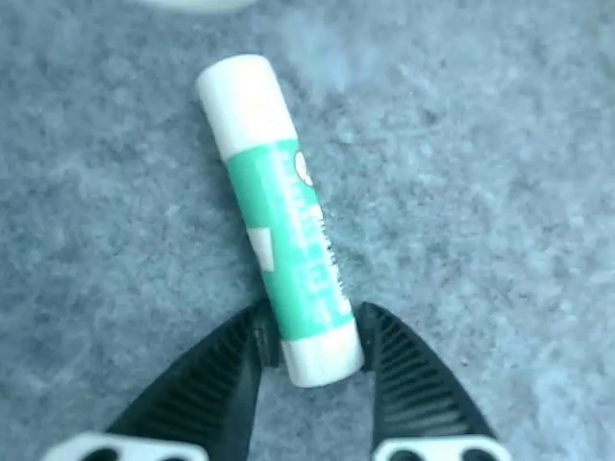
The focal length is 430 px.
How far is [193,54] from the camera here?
0.120 metres

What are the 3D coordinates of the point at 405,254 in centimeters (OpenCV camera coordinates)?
(2.5, 0.7, 12.5)

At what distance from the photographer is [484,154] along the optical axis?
0.127 metres

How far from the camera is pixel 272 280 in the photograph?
104mm

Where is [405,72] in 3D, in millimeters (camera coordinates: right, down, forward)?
(25, -46, 125)

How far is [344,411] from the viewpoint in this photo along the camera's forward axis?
0.123 meters

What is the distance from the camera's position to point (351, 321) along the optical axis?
108 mm

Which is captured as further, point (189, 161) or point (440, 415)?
point (189, 161)

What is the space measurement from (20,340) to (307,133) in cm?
9.6

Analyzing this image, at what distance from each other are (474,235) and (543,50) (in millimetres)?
59

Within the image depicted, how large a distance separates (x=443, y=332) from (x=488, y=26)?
3.55 inches

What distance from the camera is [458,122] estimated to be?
0.414ft

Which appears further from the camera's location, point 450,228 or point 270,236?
point 450,228

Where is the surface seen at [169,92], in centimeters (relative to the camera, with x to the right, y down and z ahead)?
(-4.1, -3.8, 12.0)

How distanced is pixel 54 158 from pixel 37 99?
17mm

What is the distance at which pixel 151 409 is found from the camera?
8.3cm

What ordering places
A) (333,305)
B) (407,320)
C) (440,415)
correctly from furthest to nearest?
(407,320) > (333,305) > (440,415)

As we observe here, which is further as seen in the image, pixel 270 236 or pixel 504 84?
pixel 504 84

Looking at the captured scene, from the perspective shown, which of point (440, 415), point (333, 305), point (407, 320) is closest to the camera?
point (440, 415)

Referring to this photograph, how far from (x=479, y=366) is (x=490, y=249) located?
3.4cm

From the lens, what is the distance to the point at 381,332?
0.349 ft

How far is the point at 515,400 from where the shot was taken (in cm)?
12.7
